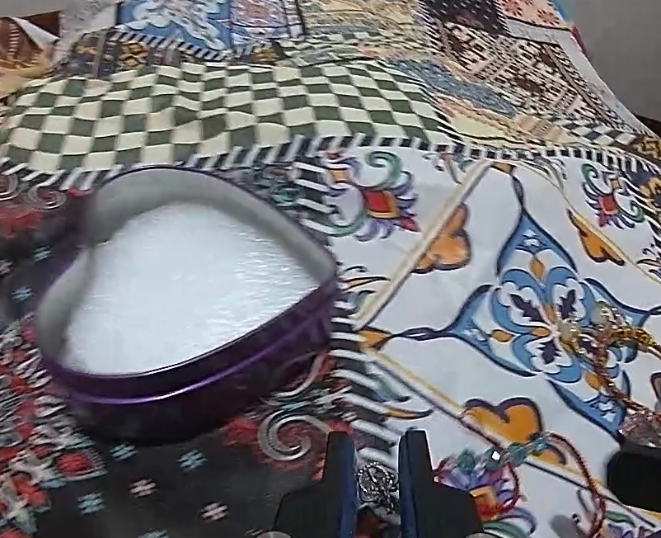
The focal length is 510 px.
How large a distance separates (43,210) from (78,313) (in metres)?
0.074

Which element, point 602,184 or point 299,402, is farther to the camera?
point 602,184

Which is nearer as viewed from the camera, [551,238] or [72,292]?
[72,292]

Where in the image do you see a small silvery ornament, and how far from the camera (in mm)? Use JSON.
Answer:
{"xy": [376, 480], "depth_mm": 143}

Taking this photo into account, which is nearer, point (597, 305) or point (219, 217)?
point (219, 217)

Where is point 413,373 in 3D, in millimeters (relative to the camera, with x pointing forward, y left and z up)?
(174, -29, -37)

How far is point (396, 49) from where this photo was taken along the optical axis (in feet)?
1.418

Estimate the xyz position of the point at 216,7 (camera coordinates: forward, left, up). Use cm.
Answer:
(51.5, 13.5, 30.0)

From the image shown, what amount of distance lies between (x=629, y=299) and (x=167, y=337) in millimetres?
217

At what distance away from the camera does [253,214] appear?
0.186 m

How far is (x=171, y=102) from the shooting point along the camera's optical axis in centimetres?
25.8

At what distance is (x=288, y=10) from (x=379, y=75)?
32.3cm

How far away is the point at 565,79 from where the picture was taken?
0.608 m

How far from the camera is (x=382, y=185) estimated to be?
0.227 meters

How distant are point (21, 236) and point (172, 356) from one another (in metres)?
0.102

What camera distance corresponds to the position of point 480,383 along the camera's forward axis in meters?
0.176

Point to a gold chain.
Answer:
[621, 357]

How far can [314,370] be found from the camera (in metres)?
0.173

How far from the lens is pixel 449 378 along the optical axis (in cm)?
17.6
